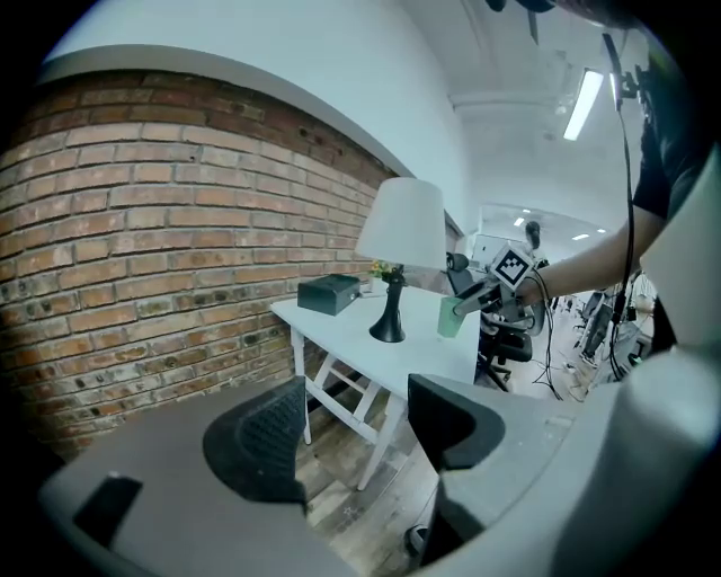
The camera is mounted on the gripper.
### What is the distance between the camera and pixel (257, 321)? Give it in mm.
Close to 564 millimeters.

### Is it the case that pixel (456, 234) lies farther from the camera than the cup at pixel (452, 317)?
yes

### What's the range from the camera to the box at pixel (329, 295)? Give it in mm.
Looks like 512 millimeters.

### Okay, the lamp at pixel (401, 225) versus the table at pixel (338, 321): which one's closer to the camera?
The lamp is closest.

